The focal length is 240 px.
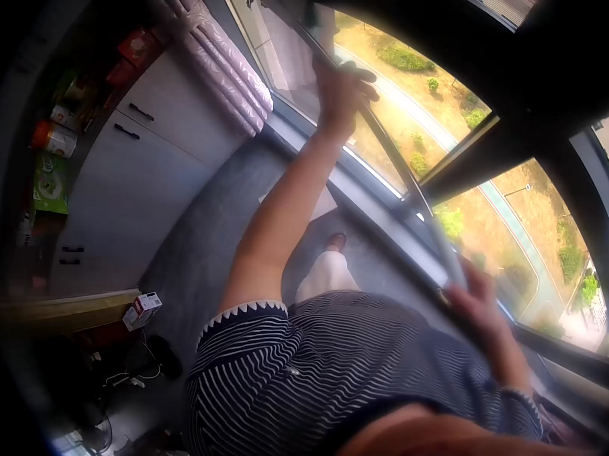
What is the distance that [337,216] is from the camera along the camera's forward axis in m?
1.201

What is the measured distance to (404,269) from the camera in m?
1.176

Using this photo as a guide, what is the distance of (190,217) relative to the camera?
1.356 meters

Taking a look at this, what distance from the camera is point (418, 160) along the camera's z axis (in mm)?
9059

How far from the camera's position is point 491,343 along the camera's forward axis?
231mm

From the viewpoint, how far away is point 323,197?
0.965 m

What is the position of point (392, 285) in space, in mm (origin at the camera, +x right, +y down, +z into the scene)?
(474, 320, 1189)

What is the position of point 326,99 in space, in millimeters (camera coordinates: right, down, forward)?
(23, -156, 254)

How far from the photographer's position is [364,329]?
24.1cm

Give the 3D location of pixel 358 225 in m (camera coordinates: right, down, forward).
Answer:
(0.282, -0.011, 1.198)

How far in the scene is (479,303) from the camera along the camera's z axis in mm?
230

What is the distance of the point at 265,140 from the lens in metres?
1.353
